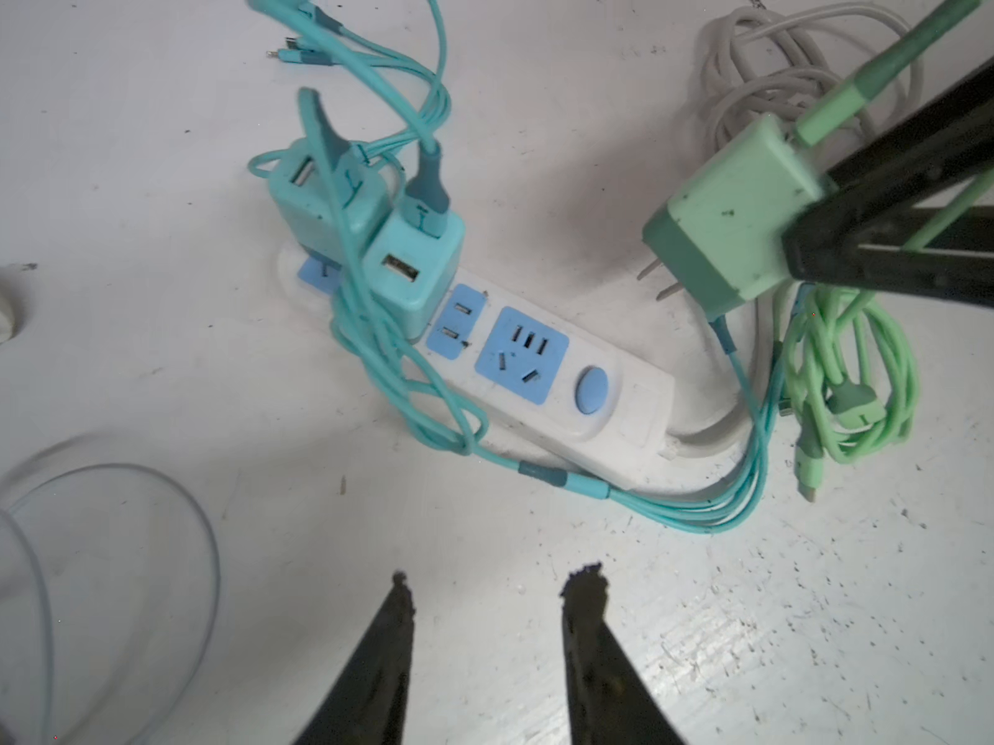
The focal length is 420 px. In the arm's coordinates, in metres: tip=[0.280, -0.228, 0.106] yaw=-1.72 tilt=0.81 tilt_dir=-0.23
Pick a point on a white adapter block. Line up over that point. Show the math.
White adapter block: pixel (613, 441)
Going straight down, the gripper lands at: (462, 565)
Error right in the picture ≈ 0.064 m
Error up in the picture ≈ 0.047 m
Picture right, in the arm's axes = (cos(yaw), sin(yaw)) = (cos(-1.72), sin(-1.72)) = (-0.149, -0.989)
Picture up, in the arm's axes = (-sin(yaw), cos(yaw)) = (0.989, -0.149)
Move = error right × picture right + error up × picture up = 0.064 × (-0.149, -0.989) + 0.047 × (0.989, -0.149) = (0.037, -0.070) m
Target = tip + move = (0.280, -0.228) + (0.037, -0.070) = (0.317, -0.298) m
Length of the move = √(0.037² + (-0.070)²) = 0.079 m
Lined up already (within 0.02 m)? 0.079 ≥ 0.02, so no
